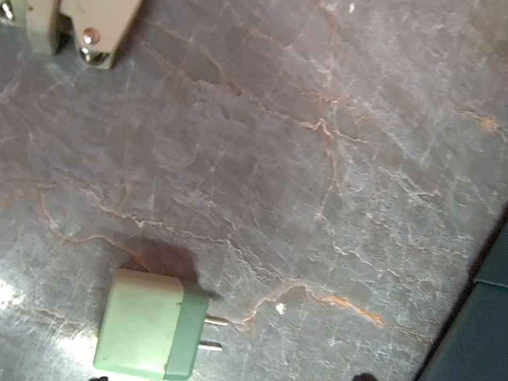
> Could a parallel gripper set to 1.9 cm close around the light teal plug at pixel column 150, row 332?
No
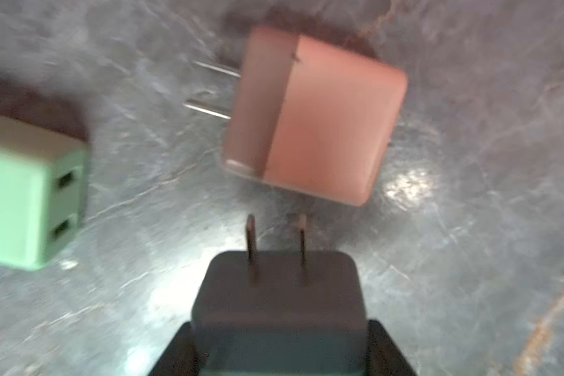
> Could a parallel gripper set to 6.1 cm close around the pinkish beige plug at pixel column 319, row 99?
Yes
